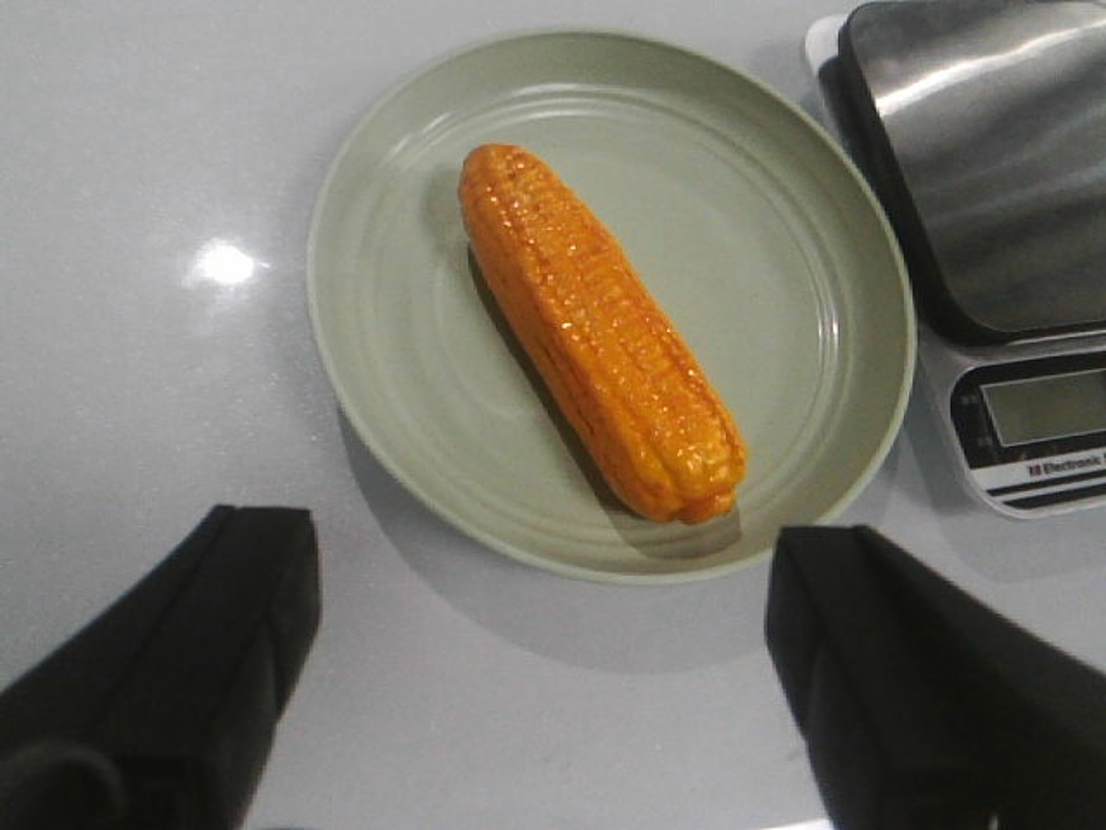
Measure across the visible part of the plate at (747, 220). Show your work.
True size ≈ 19.4 cm
Opposite edges: (310, 306), (911, 306)
Apparent size = 911 - 310 = 601 px
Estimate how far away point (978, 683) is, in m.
0.076
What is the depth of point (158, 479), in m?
0.251
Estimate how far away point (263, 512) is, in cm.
10.3
